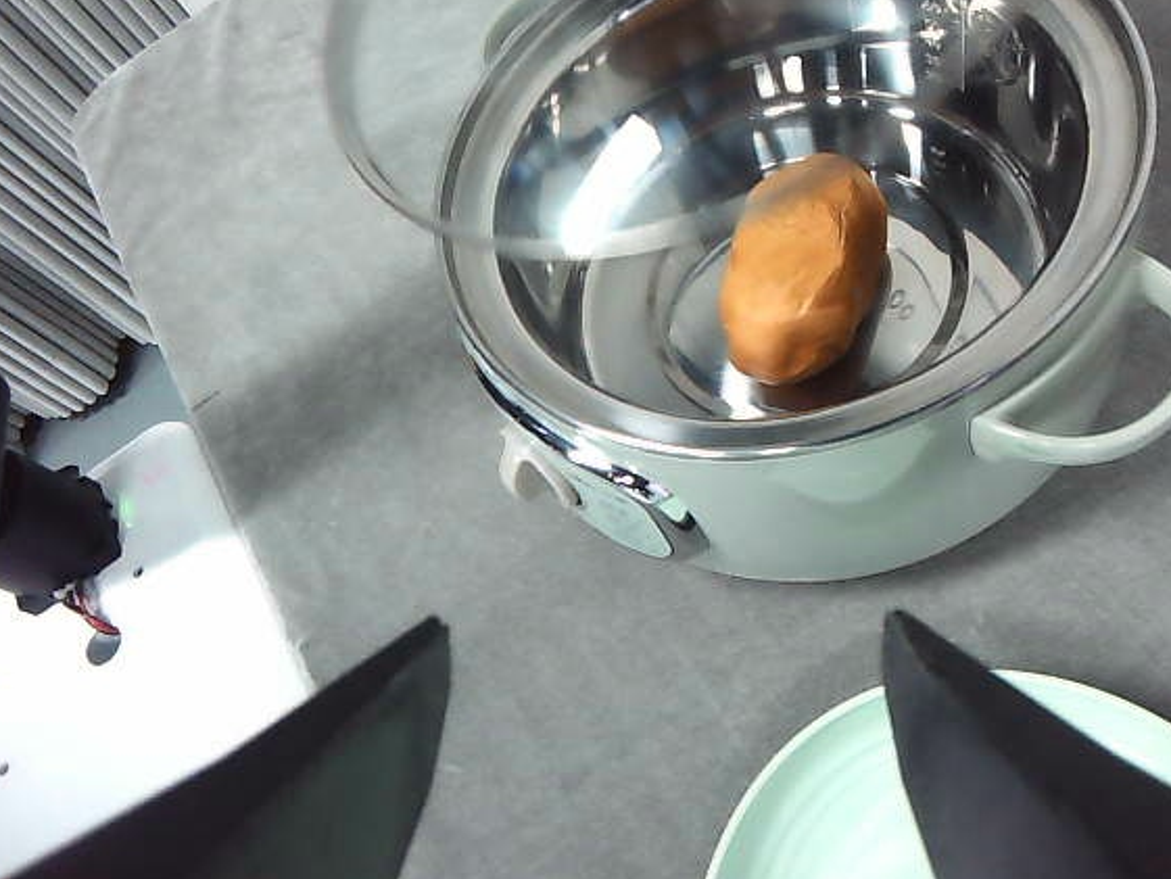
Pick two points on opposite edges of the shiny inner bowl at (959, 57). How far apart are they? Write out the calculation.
Real size ≈ 23.5 cm
Edge pixels: (444, 187), (1141, 179)
Size in the image = √((1141 - 444)² + (187 - 179)²) = 697 px
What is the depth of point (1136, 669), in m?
0.340
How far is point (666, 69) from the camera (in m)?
0.402
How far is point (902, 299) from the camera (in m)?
0.392
